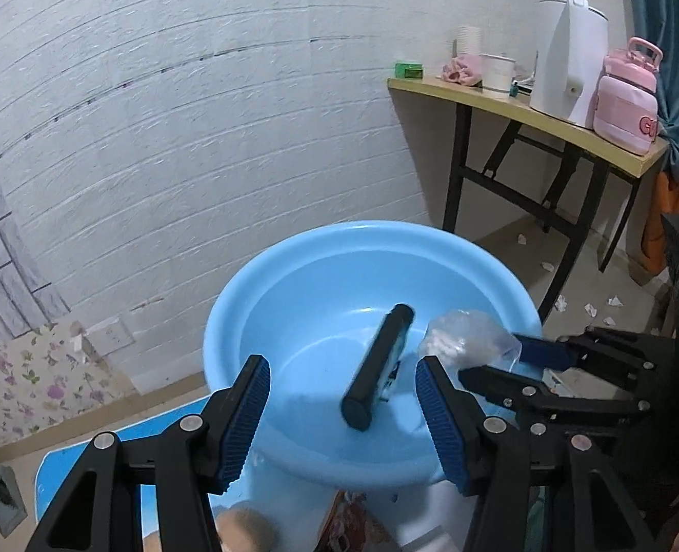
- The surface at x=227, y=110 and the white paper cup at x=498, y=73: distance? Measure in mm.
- 506 millimeters.
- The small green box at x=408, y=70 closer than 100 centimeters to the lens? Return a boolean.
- True
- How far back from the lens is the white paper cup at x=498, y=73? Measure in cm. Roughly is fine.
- 42 centimeters.
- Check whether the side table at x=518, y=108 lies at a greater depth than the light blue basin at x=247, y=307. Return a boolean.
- True
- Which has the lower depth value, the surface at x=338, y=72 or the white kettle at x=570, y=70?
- The white kettle at x=570, y=70.
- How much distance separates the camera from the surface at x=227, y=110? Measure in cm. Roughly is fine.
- 52 centimeters.
